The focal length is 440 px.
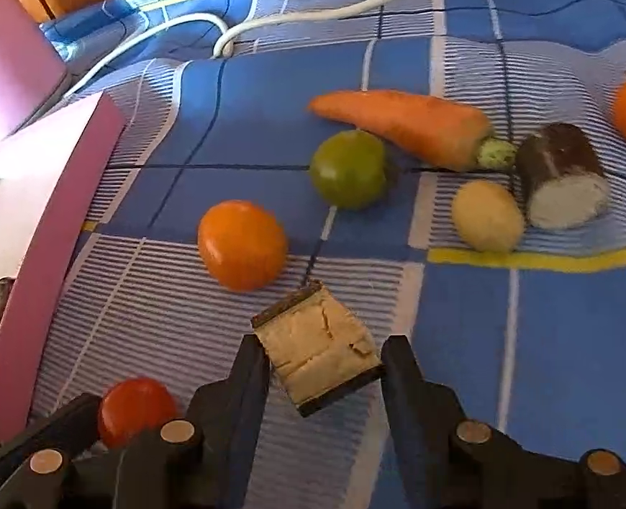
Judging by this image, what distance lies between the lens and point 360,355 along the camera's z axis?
11.0 cm

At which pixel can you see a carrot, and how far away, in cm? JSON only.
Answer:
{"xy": [405, 122], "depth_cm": 18.7}

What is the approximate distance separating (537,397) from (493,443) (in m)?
0.058

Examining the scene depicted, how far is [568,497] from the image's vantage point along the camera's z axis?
0.063m

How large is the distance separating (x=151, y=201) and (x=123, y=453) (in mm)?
183

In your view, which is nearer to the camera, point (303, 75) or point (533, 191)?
point (533, 191)

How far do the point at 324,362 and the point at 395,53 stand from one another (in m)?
0.198

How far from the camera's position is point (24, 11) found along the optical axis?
0.332 m

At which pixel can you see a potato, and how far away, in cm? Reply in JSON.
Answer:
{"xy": [485, 215], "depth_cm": 15.1}

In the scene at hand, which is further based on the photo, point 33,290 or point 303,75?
point 303,75

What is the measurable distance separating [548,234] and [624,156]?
0.202 feet

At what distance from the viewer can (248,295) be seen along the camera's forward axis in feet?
0.587

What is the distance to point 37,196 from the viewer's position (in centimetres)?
27.4

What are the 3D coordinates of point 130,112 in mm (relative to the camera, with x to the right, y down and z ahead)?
(-137, -104, 299)

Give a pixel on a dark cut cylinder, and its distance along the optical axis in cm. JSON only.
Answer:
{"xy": [560, 176], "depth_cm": 13.4}

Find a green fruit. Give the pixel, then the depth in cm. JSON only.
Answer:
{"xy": [349, 168], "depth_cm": 17.6}

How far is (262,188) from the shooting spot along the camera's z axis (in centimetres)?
21.6

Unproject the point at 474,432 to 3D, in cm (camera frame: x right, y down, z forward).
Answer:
(3.2, 3.6, 8.0)

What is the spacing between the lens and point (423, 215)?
0.590 ft

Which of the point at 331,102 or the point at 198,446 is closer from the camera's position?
the point at 198,446

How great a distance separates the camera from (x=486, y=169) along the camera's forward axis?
7.23 inches
